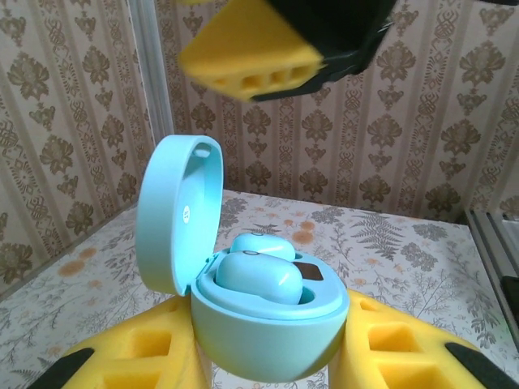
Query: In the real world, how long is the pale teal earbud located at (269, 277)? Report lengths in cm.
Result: Approx. 1.9 cm
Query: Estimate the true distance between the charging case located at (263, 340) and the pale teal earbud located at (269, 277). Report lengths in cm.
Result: Approx. 1.2 cm
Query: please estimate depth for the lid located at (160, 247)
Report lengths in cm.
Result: Approx. 6.2 cm
